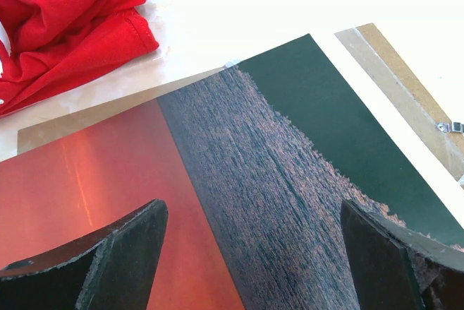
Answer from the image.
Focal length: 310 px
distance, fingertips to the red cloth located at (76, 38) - 194 mm.
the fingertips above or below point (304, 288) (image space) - Above.
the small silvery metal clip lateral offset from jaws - 142 mm to the right.
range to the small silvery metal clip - 211 mm.
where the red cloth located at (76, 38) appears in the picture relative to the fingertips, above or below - Above.
